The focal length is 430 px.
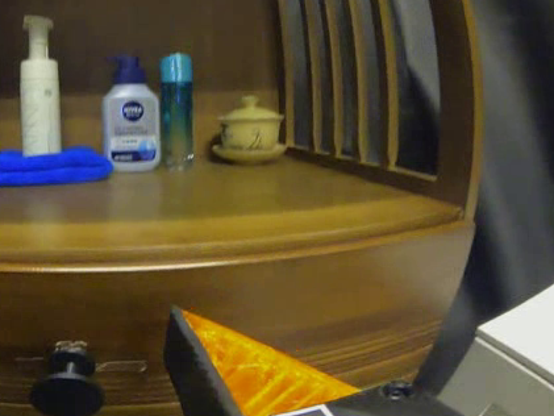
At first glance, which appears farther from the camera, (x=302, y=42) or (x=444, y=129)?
(x=302, y=42)

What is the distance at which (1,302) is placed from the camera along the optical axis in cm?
19.2

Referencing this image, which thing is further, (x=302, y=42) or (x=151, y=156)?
(x=302, y=42)

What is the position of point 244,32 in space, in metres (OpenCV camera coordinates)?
(-0.030, -0.280, 0.570)

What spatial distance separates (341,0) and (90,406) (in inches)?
19.08

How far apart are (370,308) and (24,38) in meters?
0.533

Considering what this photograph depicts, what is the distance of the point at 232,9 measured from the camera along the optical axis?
556 mm

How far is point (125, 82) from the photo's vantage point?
0.420 m

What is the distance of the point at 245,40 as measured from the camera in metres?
0.573

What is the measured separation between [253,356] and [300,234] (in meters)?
0.142

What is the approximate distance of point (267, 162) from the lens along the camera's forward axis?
0.529 m

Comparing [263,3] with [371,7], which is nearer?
[371,7]

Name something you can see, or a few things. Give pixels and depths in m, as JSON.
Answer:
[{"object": "countertop", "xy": [91, 216], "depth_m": 0.276}, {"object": "dark round knob", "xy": [66, 394], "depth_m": 0.174}, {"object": "lidded cup", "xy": [250, 130], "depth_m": 0.503}, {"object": "folded blue cloth", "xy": [41, 166], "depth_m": 0.354}, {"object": "white pump bottle", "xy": [40, 91], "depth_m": 0.387}, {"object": "blue-capped bottle", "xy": [132, 117], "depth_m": 0.426}]

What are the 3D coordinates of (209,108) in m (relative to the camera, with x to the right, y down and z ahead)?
(-0.089, -0.155, 0.576)

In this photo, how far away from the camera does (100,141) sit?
52.4 centimetres

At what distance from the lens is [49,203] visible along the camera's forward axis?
29.9cm

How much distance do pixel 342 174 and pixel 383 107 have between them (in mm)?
92

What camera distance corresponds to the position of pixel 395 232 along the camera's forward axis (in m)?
0.293
